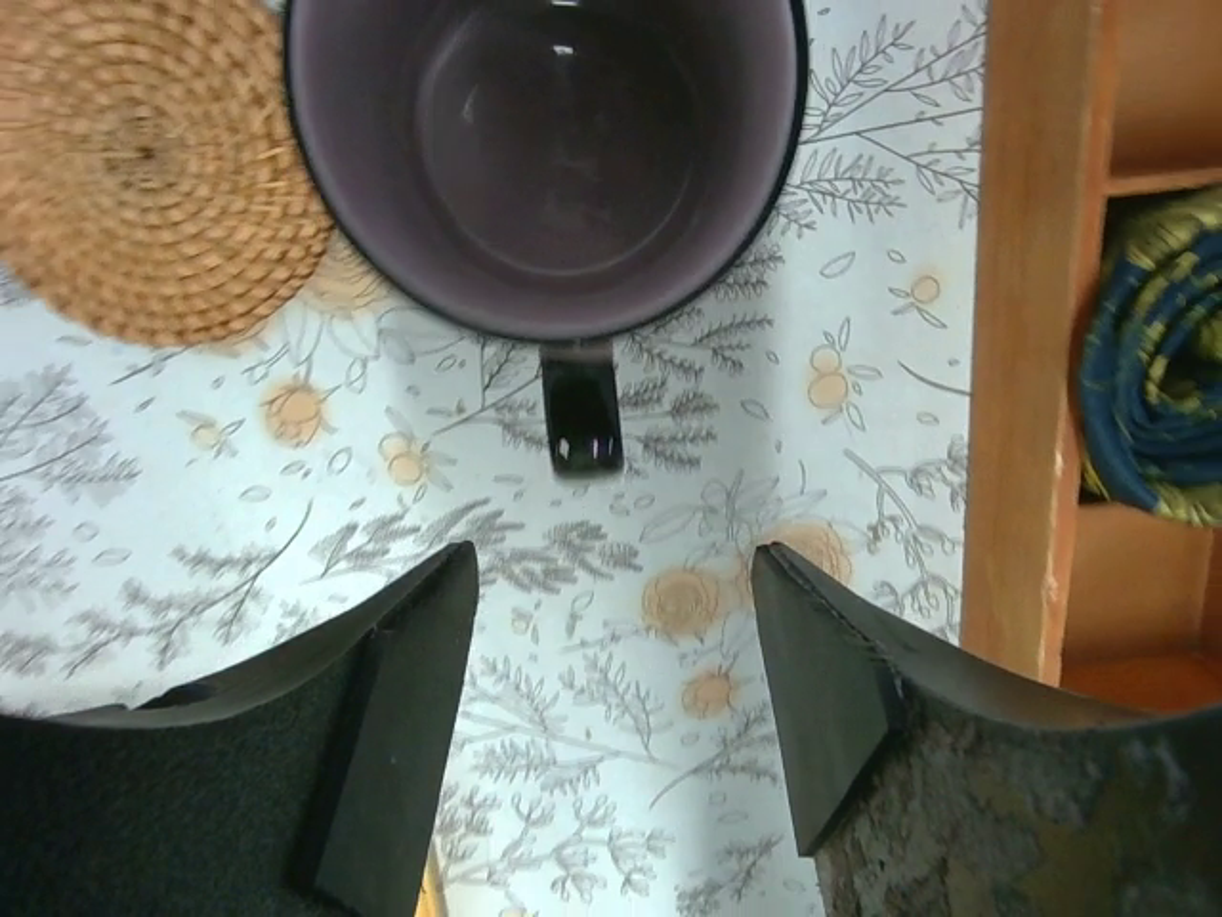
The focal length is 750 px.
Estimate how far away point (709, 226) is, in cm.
14.5
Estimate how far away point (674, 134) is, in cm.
20.5
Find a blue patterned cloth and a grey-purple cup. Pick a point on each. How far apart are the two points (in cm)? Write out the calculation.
Blue patterned cloth: pixel (1156, 365), depth: about 20.1 cm
Grey-purple cup: pixel (543, 153), depth: about 20.7 cm
Gap in the image plane: about 17.7 cm
Depth gap = 20.7 - 20.1 = 0.6 cm
Distance = sqrt(gap in the image plane^2 + depth gap^2) = sqrt(17.7^2 + 0.6^2) = 17.7 cm
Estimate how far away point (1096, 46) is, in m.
0.167
